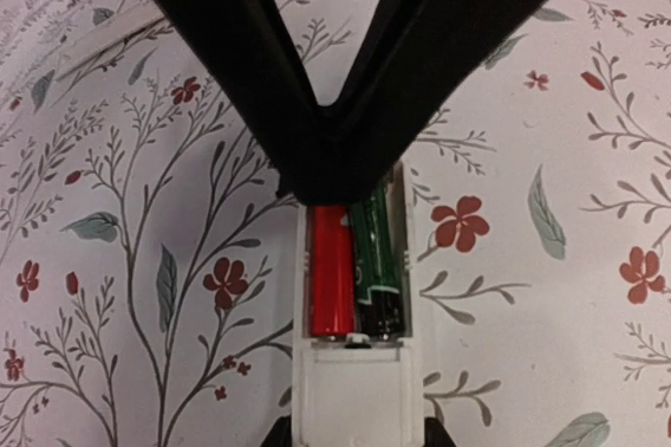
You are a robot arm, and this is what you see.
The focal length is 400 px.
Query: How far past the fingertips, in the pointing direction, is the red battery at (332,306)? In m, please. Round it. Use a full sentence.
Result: The red battery at (332,306) lies ahead of the gripper tips, along the gripper axis, by 0.01 m.
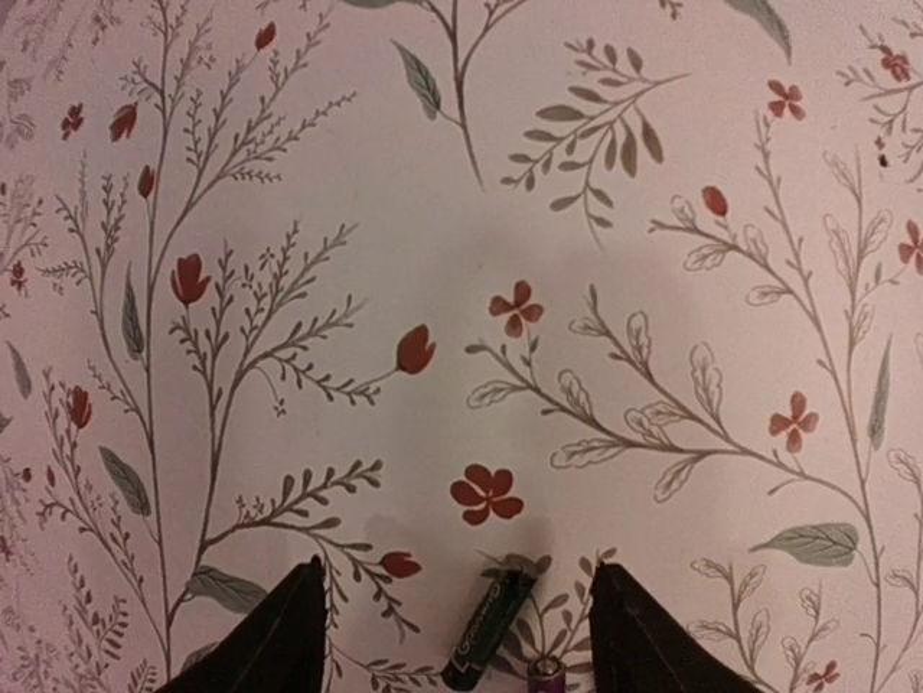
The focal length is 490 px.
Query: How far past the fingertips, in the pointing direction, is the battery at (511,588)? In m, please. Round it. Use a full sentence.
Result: The battery at (511,588) lies ahead of the gripper tips, along the gripper axis, by 0.01 m.
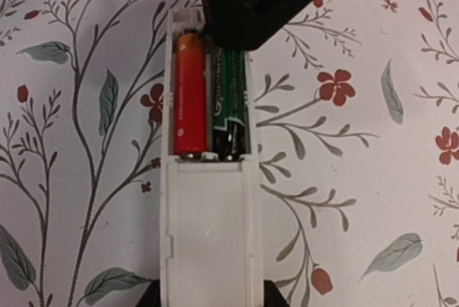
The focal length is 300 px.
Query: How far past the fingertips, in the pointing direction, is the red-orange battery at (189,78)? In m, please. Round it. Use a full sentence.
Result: The red-orange battery at (189,78) lies ahead of the gripper tips, along the gripper axis, by 0.03 m.
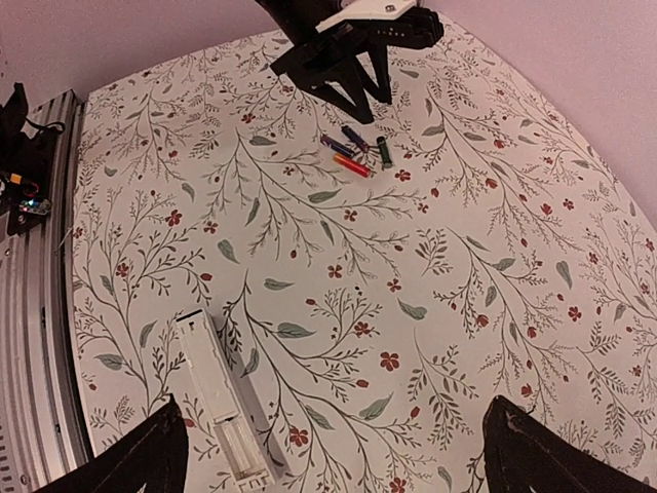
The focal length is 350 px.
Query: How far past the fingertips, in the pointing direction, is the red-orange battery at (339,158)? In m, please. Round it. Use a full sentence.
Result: The red-orange battery at (339,158) lies ahead of the gripper tips, along the gripper axis, by 0.31 m.
